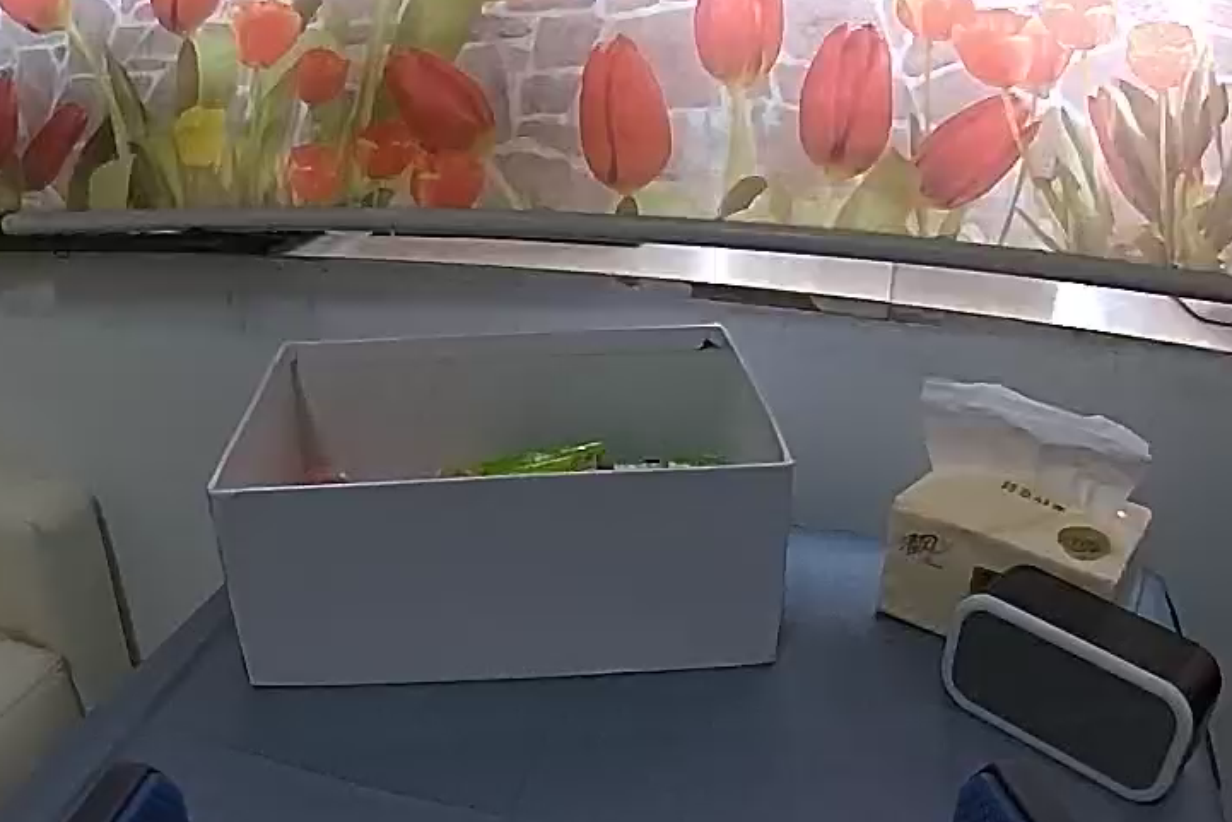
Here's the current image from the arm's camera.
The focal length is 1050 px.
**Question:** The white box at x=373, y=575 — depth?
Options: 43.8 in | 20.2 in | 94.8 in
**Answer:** 20.2 in

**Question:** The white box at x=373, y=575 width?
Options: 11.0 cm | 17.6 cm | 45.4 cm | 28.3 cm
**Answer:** 28.3 cm

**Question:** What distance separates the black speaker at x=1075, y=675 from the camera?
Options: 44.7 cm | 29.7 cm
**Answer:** 44.7 cm

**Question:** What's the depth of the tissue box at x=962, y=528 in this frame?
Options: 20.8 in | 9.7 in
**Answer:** 20.8 in

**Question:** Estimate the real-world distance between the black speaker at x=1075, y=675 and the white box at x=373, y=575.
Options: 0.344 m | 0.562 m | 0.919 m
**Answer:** 0.344 m

